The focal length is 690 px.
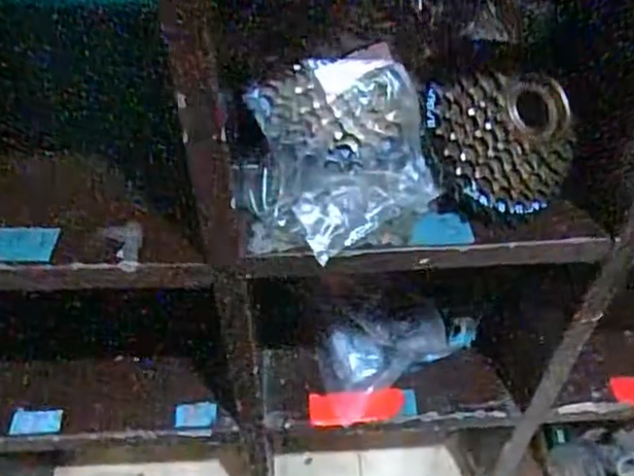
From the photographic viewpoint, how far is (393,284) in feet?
1.738

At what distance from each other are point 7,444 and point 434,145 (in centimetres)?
40.6

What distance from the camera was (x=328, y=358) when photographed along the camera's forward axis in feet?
1.852

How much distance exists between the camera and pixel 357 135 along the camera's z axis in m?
0.363

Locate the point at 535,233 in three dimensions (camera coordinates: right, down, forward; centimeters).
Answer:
(12.7, -0.3, 39.9)

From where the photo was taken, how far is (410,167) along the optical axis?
1.230 feet

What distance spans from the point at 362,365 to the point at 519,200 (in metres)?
0.222

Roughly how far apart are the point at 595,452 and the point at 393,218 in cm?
35.4

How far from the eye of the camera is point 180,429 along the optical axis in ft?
1.760

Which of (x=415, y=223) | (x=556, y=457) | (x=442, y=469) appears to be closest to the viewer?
(x=415, y=223)

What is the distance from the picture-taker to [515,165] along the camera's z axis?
1.196 ft

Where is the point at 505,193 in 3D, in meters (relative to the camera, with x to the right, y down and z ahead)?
(0.102, -0.024, 0.373)

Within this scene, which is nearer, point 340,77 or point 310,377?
point 340,77

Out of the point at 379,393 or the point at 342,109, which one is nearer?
the point at 342,109

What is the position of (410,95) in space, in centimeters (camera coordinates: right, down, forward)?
(4.8, -7.3, 35.6)

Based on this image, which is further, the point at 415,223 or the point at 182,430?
the point at 182,430

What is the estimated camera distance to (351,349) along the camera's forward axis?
0.551 metres

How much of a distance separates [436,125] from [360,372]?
24.4 cm

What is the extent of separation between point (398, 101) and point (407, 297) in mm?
210

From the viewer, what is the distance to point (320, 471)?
2.371 feet

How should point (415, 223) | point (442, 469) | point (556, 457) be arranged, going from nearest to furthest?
1. point (415, 223)
2. point (556, 457)
3. point (442, 469)

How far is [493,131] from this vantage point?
14.20 inches
